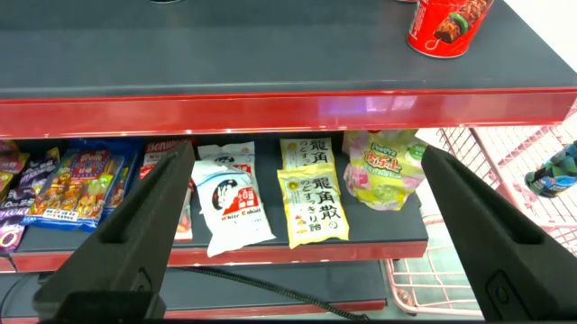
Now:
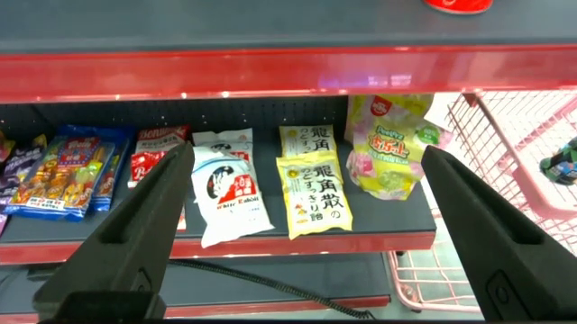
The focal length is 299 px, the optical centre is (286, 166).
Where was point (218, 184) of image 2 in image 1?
[223, 197]
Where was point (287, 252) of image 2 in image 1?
[288, 260]
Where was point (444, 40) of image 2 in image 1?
[425, 84]
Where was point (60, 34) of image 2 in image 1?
[90, 79]
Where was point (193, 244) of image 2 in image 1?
[199, 253]
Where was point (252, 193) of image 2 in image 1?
[255, 204]
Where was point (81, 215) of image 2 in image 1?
[94, 226]
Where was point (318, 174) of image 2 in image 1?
[317, 186]
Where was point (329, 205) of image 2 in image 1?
[327, 216]
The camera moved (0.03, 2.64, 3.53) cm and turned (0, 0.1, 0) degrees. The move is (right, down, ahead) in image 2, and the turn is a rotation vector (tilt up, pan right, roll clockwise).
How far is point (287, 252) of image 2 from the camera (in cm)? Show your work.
In image 1: (288, 260)
Lens distortion: small
Without the rotation = (288, 260) rotated by (0, -0.1, 0) degrees = (287, 260)
Shift in y = 260 - 252 = 8 px, too small to triangulate
Depth by eye ≈ 55.4 cm
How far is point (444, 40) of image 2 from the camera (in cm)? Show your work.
In image 1: (425, 84)
Lens distortion: small
Without the rotation = (425, 84) rotated by (0, -0.1, 0) degrees = (424, 84)
Shift in y = 84 - 40 = 44 px
Pixels from centre = 84 - 166 = -82 px
Depth = (focal length * move down - pixels from centre * move ahead) / shift = (299 * 2.64 - (-82) * 3.53) / 44 = (789.36 - (-289.46)) / 44 = 1078.82 / 44 = 24.5 cm
